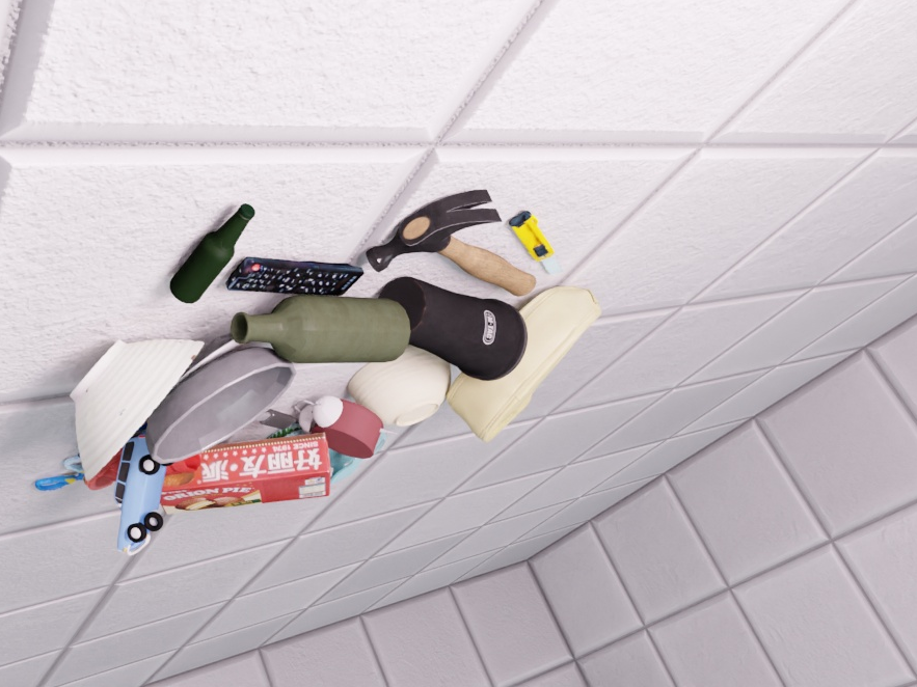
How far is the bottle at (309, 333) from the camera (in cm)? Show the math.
Edges: (230, 328), (411, 328)
True size across the line of sight ≈ 18.9 cm
Size in pixels = 411 − 230 = 181 px
Focal length ≈ 950 px
Depth = focal length × true size ÷ size in pixels = 950 × 18.9 ÷ 181 = 99.2 cm
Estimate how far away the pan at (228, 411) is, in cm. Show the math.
Edges: (152, 458), (290, 363)
True size across the line of sight ≈ 19.3 cm
Size in pixels = √((290 − 152)² + (458 − 363)²) = 168 px
Depth = focal length × true size ÷ size in pixels = 950 × 19.3 ÷ 168 = 109.1 cm
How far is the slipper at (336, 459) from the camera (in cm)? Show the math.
Edges: (266, 437), (384, 446)
True size across the line of sight ≈ 18.1 cm
Size in pixels = √((384 − 266)² + (446 − 437)²) = 118 px
Depth = focal length × true size ÷ size in pixels = 950 × 18.1 ÷ 118 = 145.7 cm
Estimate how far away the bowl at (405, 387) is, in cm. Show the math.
Edges: (346, 387), (448, 387)
True size across the line of sight ≈ 14.2 cm
Size in pixels = 448 − 346 = 102 px
Depth = focal length × true size ÷ size in pixels = 950 × 14.2 ÷ 102 = 132.3 cm
